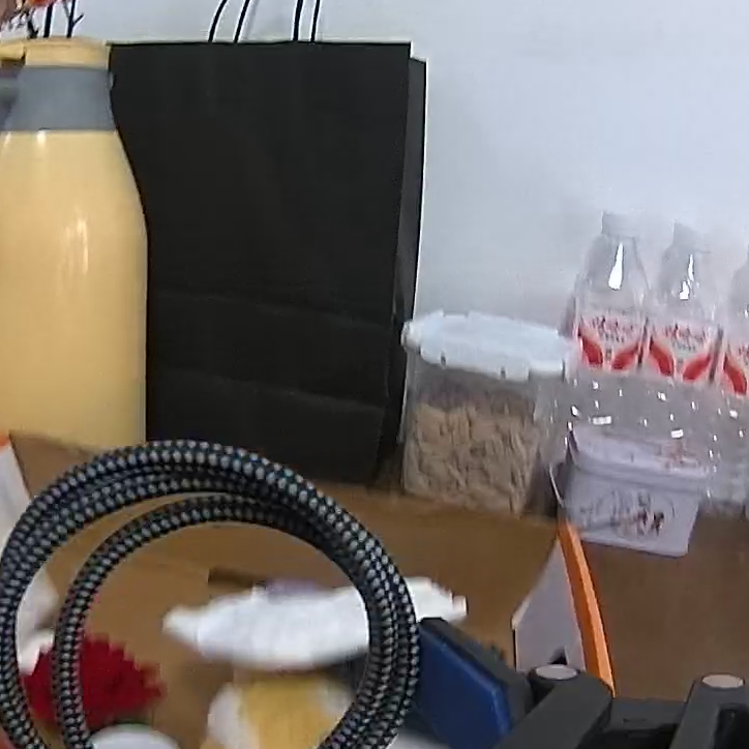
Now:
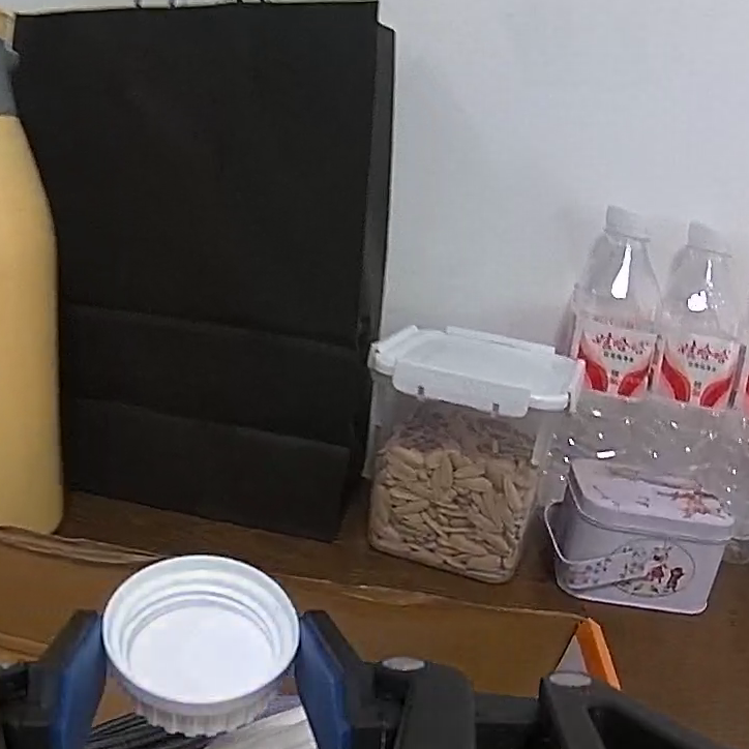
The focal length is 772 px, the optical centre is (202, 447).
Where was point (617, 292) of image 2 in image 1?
[612, 283]
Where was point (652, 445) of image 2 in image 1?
[642, 413]
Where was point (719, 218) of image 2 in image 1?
[703, 220]
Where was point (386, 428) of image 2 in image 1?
[415, 394]
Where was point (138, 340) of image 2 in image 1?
[210, 318]
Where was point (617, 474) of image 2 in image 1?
[609, 435]
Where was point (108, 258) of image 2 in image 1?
[185, 249]
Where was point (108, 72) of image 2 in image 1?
[186, 95]
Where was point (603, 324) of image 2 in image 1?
[599, 310]
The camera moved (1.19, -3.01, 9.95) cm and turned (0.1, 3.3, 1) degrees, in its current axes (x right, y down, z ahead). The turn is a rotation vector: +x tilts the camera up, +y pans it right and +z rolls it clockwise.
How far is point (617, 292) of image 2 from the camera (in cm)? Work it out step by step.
In image 1: (612, 283)
Lens distortion: too large to triangulate
Depth ~ 44.5 cm
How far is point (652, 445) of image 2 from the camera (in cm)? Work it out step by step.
In image 1: (642, 413)
Lens distortion: too large to triangulate
Depth ~ 45.6 cm
